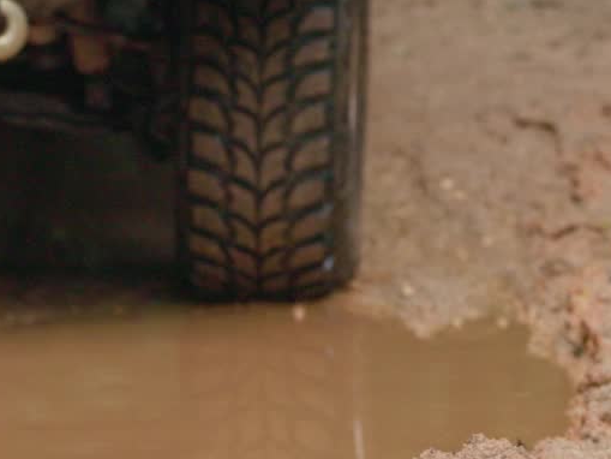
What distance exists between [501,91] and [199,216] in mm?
2823

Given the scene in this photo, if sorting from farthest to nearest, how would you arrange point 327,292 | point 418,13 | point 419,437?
point 418,13 > point 327,292 > point 419,437

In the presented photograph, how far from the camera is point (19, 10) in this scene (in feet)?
27.7

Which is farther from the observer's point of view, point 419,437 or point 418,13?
point 418,13

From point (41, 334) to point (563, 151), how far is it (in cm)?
236

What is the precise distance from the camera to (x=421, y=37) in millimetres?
13367

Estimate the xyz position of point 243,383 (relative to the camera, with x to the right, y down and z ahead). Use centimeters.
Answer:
(-12, 30, 904)

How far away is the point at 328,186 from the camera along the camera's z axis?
31.4 feet

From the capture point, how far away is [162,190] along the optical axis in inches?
453

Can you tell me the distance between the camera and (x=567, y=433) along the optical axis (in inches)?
327

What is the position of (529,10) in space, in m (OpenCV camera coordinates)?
(0.66, -0.65, 13.93)

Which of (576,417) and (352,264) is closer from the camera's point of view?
(576,417)

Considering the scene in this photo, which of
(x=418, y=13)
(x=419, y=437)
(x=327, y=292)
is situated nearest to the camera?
(x=419, y=437)

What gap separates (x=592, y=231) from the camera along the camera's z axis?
1060 cm

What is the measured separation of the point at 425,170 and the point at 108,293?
1503 millimetres

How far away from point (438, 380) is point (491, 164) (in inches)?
96.8

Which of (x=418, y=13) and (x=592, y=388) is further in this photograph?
(x=418, y=13)

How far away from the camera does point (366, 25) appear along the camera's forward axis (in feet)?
32.9

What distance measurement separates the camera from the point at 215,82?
367 inches

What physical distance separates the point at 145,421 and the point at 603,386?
0.87 metres

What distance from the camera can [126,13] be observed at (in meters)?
9.54

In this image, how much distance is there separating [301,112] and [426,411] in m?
0.93

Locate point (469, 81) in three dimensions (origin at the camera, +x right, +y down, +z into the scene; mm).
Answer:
(438, -395, 12532)
